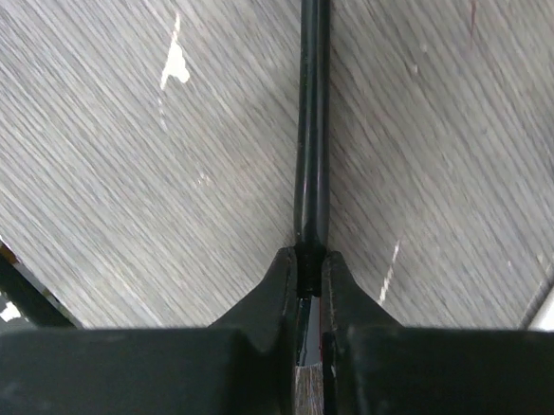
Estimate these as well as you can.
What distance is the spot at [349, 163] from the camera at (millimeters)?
138 millimeters
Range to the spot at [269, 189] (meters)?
0.145 meters
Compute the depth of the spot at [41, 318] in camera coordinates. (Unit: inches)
7.0 inches
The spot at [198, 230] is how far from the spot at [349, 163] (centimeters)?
6.0 centimeters
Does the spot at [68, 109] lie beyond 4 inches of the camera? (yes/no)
yes
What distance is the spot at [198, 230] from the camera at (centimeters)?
15.4 centimeters
